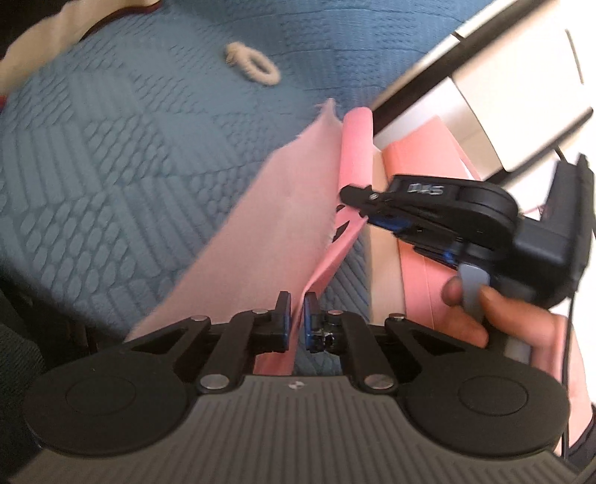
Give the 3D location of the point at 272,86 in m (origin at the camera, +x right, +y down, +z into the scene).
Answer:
(-0.028, -0.188, 0.319)

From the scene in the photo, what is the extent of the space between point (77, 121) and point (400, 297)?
1.215 feet

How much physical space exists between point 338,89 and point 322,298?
0.317 m

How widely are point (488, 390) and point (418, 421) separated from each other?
0.069 feet

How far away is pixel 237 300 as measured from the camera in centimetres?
17.9

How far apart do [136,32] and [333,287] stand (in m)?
0.343

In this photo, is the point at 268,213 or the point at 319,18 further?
the point at 319,18

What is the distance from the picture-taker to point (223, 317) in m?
0.168

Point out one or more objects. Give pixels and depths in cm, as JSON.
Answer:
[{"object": "white cabinet", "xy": [503, 93], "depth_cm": 33.6}]

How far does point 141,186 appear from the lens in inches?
6.46

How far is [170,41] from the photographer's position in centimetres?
23.3

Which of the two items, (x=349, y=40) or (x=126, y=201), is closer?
(x=126, y=201)

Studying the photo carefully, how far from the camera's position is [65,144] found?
0.134 metres

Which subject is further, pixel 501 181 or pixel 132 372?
pixel 501 181

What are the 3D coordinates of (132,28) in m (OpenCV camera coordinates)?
(-0.180, -0.229, 0.203)

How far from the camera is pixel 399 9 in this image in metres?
0.270

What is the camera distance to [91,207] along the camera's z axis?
13.7 cm

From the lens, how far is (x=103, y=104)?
0.162 metres
